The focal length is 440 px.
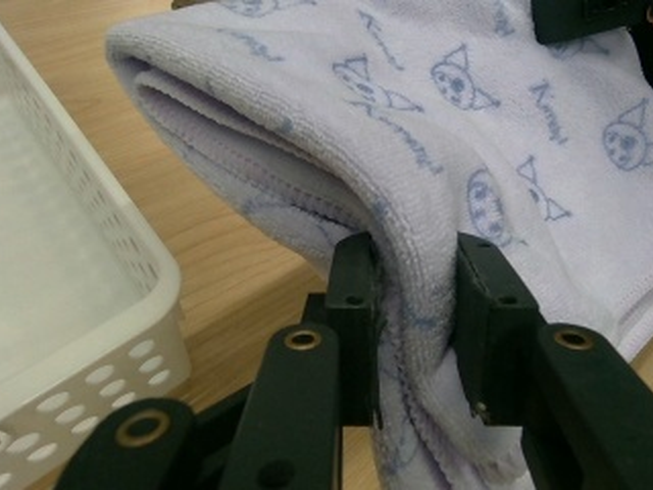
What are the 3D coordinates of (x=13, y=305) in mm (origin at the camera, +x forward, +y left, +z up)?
(232, 154, -30)

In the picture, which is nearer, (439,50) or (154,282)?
(439,50)

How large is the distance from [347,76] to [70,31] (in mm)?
391

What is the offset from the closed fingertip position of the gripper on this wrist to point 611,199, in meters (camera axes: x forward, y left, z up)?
(0.040, -0.083, 0.023)

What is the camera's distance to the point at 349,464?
0.196m

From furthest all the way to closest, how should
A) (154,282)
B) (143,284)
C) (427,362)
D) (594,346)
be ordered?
1. (143,284)
2. (154,282)
3. (427,362)
4. (594,346)

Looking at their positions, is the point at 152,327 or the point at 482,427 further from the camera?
the point at 152,327

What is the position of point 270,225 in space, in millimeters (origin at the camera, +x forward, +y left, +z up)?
(101, 12, 4)

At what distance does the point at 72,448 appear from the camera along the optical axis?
7.37 inches

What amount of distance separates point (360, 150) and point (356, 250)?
21 mm

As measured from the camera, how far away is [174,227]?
0.269 metres

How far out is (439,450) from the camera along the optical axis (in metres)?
0.086

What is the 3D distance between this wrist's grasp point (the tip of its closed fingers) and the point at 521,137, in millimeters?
67

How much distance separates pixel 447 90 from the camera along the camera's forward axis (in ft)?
0.445

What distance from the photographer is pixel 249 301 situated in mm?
242

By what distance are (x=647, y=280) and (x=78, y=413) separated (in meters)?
0.213

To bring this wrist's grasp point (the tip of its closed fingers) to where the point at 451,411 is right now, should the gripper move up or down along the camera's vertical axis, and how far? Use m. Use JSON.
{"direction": "down", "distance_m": 0.027}

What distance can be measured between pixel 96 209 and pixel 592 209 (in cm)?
21.7

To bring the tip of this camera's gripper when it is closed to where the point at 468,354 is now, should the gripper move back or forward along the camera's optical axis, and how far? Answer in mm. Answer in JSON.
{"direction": "back", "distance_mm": 29}

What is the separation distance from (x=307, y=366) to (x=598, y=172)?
0.461 feet

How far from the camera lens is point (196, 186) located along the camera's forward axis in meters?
0.290

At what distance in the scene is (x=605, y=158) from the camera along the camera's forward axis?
0.503ft

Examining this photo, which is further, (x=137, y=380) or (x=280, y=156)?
(x=137, y=380)

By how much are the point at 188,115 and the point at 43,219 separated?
0.208 metres

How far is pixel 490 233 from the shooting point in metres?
0.097

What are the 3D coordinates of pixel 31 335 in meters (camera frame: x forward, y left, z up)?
(0.223, 0.140, -0.043)

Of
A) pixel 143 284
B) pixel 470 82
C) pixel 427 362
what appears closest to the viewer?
pixel 427 362
